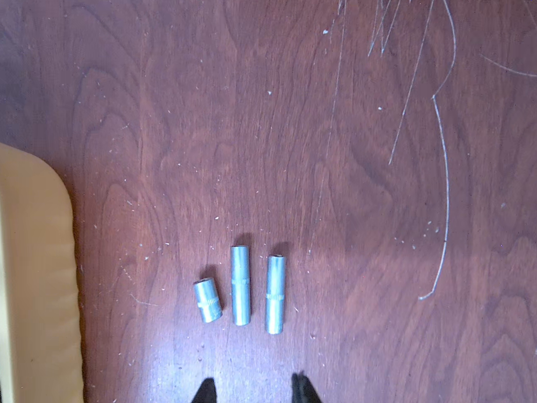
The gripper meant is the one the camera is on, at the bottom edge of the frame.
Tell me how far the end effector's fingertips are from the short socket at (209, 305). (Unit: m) 0.085
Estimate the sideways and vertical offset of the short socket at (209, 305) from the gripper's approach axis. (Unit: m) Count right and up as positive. -0.033, -0.025
